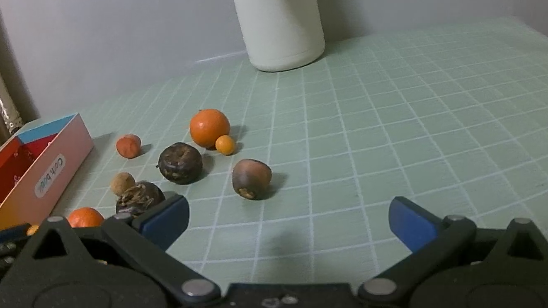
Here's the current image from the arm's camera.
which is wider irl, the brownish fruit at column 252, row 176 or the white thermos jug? the white thermos jug
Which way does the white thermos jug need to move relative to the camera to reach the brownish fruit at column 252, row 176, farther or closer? closer
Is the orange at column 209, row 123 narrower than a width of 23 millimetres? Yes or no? no
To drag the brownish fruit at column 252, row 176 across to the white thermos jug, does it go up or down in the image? up
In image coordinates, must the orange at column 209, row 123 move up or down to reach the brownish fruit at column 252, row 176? down
